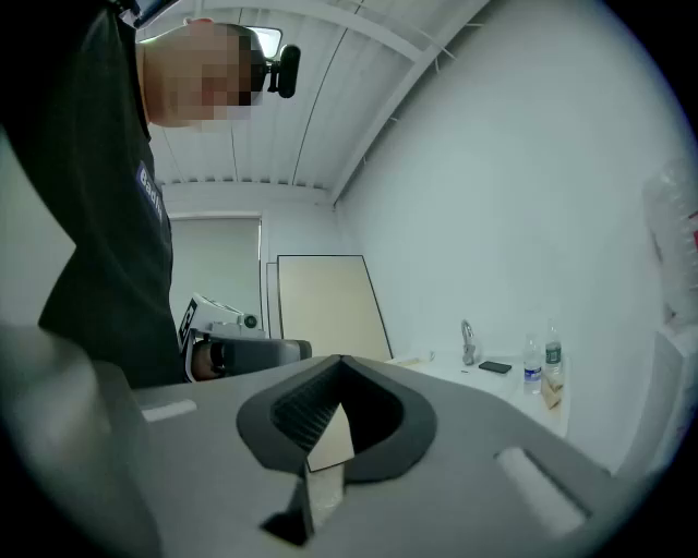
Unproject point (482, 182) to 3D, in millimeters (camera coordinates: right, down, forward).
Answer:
(718, -491, 662)

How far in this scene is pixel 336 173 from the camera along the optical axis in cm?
193.8

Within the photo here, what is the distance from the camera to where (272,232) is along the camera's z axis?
1.801 m

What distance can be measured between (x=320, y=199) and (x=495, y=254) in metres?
2.117

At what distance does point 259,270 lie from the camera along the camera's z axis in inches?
66.40

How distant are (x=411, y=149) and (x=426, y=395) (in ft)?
4.956

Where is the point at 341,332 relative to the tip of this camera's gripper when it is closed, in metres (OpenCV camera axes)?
(-0.043, 0.441, 1.235)

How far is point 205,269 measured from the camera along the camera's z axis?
1.487m

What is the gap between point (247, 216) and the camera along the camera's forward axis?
1785mm

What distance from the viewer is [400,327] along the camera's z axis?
128.3cm

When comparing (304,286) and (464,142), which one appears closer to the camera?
(464,142)

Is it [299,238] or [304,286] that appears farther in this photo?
[299,238]

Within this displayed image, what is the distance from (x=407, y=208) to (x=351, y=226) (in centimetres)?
88.1

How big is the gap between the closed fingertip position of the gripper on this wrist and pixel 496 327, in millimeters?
955

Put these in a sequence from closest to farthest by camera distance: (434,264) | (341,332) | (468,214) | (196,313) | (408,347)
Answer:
(196,313)
(468,214)
(434,264)
(408,347)
(341,332)

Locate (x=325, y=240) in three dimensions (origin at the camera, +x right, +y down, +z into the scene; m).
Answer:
(-0.274, -0.422, 1.984)

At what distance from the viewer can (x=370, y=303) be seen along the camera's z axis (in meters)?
1.536

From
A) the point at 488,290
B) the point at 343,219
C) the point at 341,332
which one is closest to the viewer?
the point at 488,290

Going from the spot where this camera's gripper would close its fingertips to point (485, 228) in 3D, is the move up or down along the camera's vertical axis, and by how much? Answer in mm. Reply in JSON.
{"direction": "up", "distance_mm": 293}

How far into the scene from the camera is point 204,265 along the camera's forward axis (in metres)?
1.494

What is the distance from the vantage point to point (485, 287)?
705 mm

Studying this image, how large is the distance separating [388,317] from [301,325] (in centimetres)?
75.2

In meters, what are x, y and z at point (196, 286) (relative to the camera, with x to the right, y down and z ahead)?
(-1.632, 0.125, 1.408)

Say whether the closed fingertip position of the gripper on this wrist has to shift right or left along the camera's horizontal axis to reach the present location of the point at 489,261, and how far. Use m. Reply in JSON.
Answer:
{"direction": "right", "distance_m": 0.729}

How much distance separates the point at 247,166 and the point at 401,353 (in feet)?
8.266

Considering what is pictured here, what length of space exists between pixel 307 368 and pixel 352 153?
6.635 feet

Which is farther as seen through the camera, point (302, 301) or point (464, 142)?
point (302, 301)
